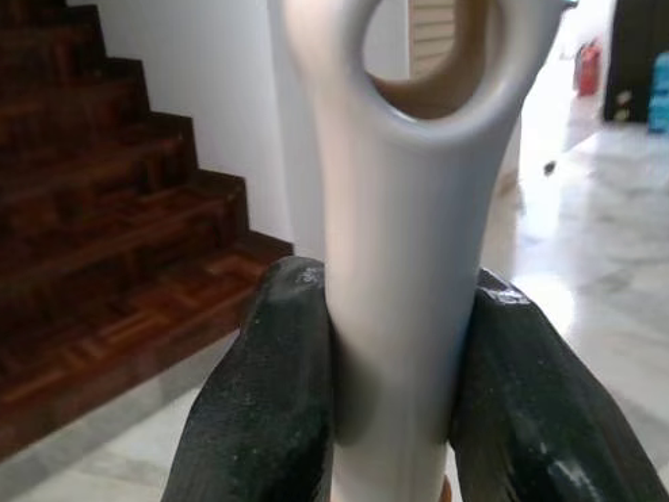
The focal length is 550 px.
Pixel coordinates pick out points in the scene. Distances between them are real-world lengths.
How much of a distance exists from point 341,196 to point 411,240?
0.41 inches

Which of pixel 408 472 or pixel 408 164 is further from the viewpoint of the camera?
pixel 408 472

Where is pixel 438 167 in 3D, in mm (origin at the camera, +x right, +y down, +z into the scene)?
(11, -9, 60)

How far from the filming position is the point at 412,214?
0.212ft

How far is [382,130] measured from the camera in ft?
0.20

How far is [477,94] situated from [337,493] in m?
0.07

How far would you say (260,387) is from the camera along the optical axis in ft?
0.20

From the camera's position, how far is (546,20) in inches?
2.26

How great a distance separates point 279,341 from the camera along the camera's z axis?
6.7 centimetres

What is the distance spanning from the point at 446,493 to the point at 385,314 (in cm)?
4.4

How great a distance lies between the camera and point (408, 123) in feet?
0.20

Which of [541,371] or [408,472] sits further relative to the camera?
[408,472]

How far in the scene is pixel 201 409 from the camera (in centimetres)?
6.2

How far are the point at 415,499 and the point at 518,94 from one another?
6.5cm

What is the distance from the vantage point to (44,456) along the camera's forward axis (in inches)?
41.11

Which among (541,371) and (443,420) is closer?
(541,371)

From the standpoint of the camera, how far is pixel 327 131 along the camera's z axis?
0.07m

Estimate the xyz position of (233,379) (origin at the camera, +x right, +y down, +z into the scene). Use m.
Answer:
(-0.011, 0.014, 0.062)

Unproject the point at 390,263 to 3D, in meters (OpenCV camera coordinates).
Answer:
(0.007, 0.001, 0.068)
